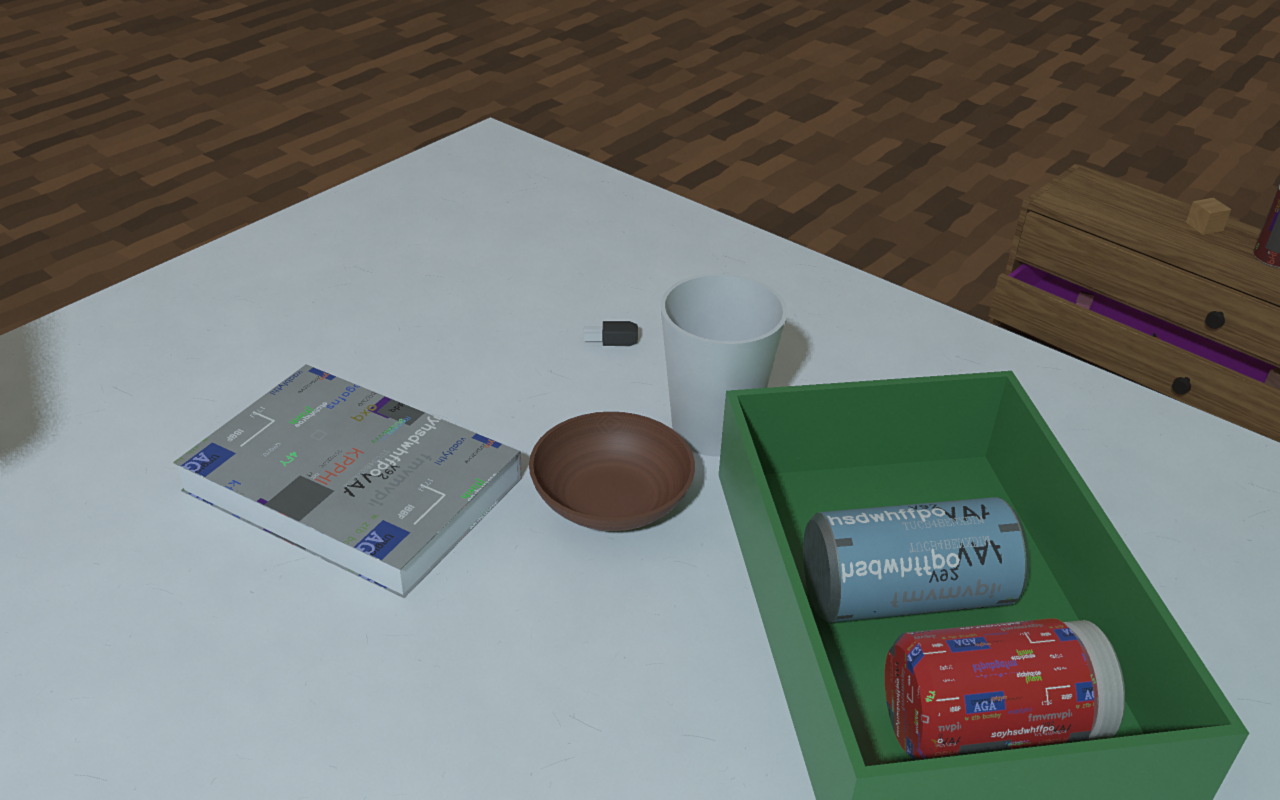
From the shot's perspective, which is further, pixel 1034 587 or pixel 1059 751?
pixel 1034 587

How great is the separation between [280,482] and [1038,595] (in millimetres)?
492

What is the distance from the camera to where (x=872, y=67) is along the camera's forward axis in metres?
3.68

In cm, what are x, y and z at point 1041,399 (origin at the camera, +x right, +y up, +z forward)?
(30.8, 0.0, 92.2)

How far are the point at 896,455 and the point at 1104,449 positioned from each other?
0.16m

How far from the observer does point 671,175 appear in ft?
10.14

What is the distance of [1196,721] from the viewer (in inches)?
24.55

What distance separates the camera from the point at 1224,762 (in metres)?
0.60

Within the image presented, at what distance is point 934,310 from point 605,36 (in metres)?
3.03

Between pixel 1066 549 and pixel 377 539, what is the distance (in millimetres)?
430

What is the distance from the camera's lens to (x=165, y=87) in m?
3.43

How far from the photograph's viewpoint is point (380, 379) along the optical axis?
3.013ft

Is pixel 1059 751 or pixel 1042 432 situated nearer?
pixel 1059 751

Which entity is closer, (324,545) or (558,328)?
(324,545)

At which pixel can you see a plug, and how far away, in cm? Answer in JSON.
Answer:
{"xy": [613, 333], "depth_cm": 95.2}

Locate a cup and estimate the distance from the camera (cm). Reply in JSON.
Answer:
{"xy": [713, 360], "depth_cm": 79.3}

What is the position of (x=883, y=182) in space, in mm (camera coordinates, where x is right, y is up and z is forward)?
(626, 560, 3092)

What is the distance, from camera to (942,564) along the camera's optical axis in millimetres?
700

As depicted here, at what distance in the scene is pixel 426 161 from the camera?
3.947 ft
